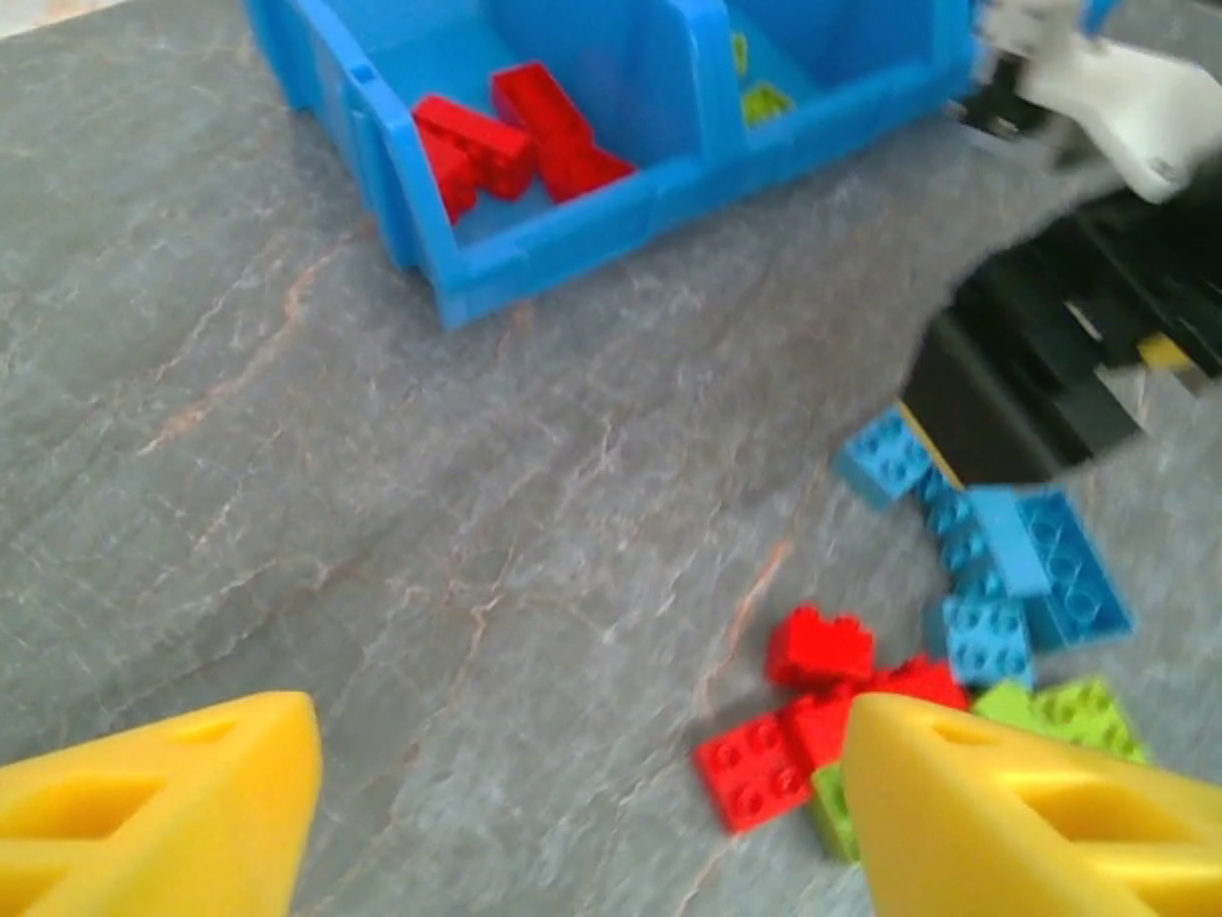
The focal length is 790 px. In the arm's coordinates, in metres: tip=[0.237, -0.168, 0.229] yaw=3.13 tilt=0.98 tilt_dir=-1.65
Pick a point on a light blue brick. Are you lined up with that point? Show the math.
Light blue brick: pixel (885, 459)
Spot straight below the gripper: (530, 839)
Gap right in the image ≈ 0.150 m
Gap up in the image ≈ 0.148 m
Image right, in the arm's axes = (cos(yaw), sin(yaw)) = (cos(3.13), sin(3.13)) = (-1.000, 0.012)
Image up, in the arm's axes = (-sin(yaw), cos(yaw)) = (-0.012, -1.000)
Move = gap right * image right + gap up * image up = 0.150 * (-1.000, 0.012) + 0.148 * (-0.012, -1.000) = (-0.152, -0.146) m
Goal = tip + move = (0.237, -0.168) + (-0.152, -0.146) = (0.085, -0.314) m
Distance to move = sqrt((-0.152)^2 + (-0.146)^2) = 0.211 m
Lined up (within 0.02 m)? 0.211 >= 0.02, so no
